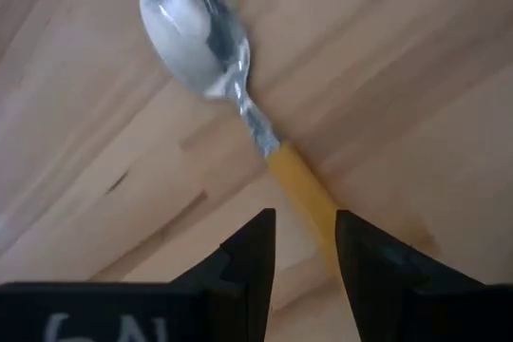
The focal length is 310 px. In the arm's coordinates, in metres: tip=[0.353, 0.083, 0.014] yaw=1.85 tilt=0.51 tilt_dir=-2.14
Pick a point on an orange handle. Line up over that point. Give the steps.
Orange handle: pixel (299, 185)
Going straight down, the gripper lands at: (319, 223)
Offset right in the picture ≈ -0.007 m
Offset up in the picture ≈ 0.015 m
Picture right, in the arm's axes = (cos(yaw), sin(yaw)) = (cos(1.85), sin(1.85)) = (-0.276, 0.961)
Picture up, in the arm's axes = (-sin(yaw), cos(yaw)) = (-0.961, -0.276)
Move = offset right · picture right + offset up · picture up = -0.007 · (-0.276, 0.961) + 0.015 · (-0.961, -0.276) = (-0.012, -0.011) m
Target = tip + move = (0.353, 0.083) + (-0.012, -0.011) = (0.341, 0.072) m
Length of the move = √((-0.012)² + (-0.011)²) = 0.016 m
Already lined up (within 0.02 m)? 0.016 < 0.02, so yes
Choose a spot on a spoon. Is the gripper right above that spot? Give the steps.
Spoon: pixel (199, 43)
Going straight down, the gripper lands at: (319, 223)
Offset right in the picture ≈ -0.050 m
Offset up in the picture ≈ 0.077 m
Picture right, in the arm's axes = (cos(yaw), sin(yaw)) = (cos(1.85), sin(1.85)) = (-0.276, 0.961)
Picture up, in the arm's axes = (-sin(yaw), cos(yaw)) = (-0.961, -0.276)
Move = offset right · picture right + offset up · picture up = -0.050 · (-0.276, 0.961) + 0.077 · (-0.961, -0.276) = (-0.060, -0.069) m
Target = tip + move = (0.353, 0.083) + (-0.060, -0.069) = (0.293, 0.014) m
Length of the move = √((-0.060)² + (-0.069)²) = 0.091 m
Lined up (within 0.02 m)? 0.091 ≥ 0.02, so no
